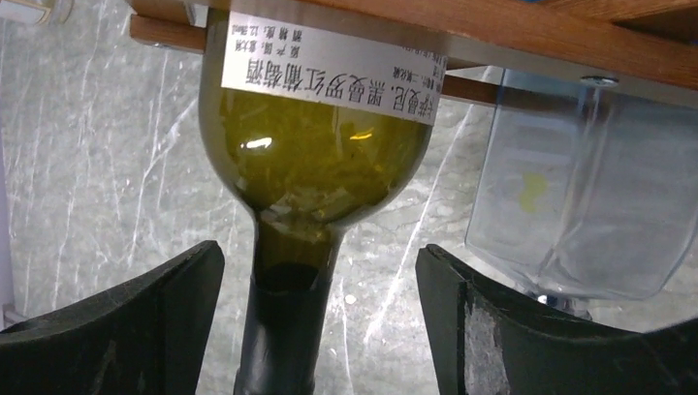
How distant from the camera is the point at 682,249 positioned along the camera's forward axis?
159 mm

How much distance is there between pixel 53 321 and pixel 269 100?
0.218ft

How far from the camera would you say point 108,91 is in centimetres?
44.5

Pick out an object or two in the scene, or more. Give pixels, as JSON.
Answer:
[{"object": "clear plastic container", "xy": [605, 195]}]

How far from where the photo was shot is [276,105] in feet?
0.346

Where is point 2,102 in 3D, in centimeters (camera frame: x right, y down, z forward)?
(-49.6, -13.7, 58.0)

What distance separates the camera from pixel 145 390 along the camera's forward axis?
90 millimetres

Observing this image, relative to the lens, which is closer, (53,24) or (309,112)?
(309,112)

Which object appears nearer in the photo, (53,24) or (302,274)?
(302,274)

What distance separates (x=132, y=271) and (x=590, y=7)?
0.479m

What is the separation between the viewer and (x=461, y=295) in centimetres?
10.0

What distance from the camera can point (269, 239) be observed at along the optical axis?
131 millimetres

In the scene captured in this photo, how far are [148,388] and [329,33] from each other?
9.0 cm

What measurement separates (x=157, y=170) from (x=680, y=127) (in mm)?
406

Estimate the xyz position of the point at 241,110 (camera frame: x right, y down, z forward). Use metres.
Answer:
(-0.028, -0.023, 0.109)

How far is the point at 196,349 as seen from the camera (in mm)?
122

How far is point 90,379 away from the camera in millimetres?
70

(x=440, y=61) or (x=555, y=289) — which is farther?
(x=555, y=289)
